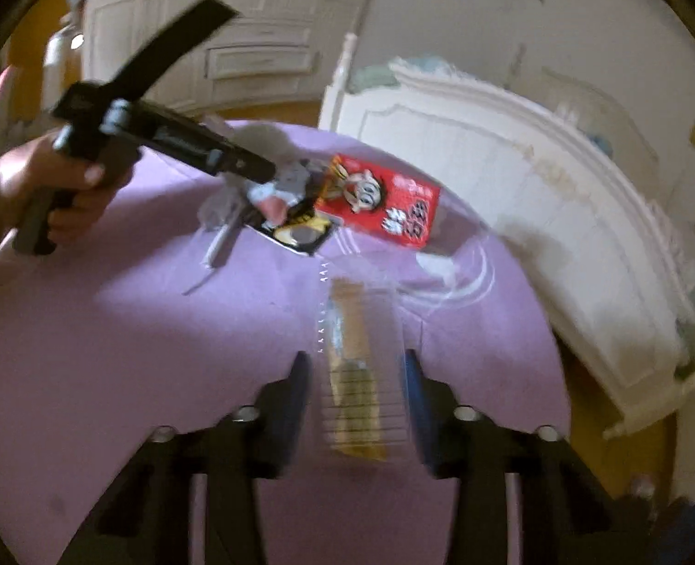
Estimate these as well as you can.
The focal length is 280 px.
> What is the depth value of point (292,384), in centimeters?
10.0
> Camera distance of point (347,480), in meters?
0.132
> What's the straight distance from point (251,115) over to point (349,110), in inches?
43.6
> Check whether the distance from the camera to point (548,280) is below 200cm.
yes
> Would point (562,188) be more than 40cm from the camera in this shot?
yes
